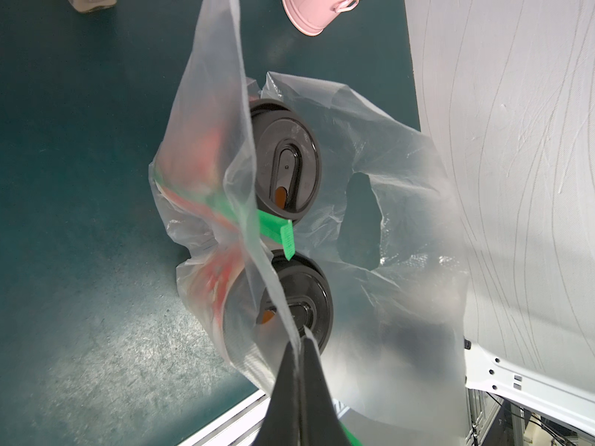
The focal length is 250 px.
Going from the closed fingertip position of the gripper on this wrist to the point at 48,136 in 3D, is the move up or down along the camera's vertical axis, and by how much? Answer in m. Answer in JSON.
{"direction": "up", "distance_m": 0.124}

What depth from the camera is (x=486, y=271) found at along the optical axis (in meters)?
0.612

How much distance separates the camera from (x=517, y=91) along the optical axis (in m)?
0.491

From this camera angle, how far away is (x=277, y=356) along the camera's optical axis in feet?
0.443

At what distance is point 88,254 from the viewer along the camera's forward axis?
24.9cm

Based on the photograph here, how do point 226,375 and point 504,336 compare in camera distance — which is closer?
point 226,375

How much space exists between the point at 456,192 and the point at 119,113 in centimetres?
69.1

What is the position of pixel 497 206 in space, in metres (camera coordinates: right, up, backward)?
(0.452, 0.036, -0.563)

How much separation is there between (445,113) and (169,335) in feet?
2.305

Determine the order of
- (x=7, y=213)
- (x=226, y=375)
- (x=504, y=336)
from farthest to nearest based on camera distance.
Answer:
1. (x=504, y=336)
2. (x=226, y=375)
3. (x=7, y=213)

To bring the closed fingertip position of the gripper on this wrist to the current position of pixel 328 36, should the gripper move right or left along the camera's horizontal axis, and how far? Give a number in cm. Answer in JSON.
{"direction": "right", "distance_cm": 5.4}

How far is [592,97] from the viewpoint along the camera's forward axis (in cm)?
41.8

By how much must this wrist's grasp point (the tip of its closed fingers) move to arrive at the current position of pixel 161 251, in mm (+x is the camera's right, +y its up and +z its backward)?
(-155, 18, -189)

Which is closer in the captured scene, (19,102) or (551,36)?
(19,102)

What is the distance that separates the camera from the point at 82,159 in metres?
0.245

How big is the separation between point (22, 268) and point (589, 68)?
0.812 meters

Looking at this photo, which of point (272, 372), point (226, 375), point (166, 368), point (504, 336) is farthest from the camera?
point (504, 336)

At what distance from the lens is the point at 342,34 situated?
0.450m

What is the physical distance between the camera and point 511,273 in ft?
1.876

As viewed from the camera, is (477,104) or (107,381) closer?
(107,381)

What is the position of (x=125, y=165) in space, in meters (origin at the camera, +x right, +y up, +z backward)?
(-0.183, 0.058, -0.265)

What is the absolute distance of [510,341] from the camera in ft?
1.983

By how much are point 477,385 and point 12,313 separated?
56.2 centimetres

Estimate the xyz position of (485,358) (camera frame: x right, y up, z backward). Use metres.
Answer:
(0.289, -0.196, -0.389)

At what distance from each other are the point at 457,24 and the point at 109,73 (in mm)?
674

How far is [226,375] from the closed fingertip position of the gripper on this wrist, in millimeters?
285

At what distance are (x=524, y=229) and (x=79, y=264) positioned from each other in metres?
0.756
